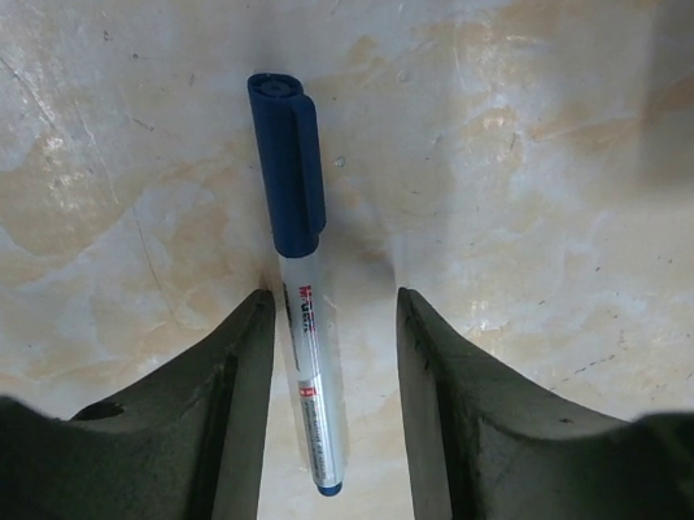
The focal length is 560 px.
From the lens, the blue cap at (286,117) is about 116 mm away.
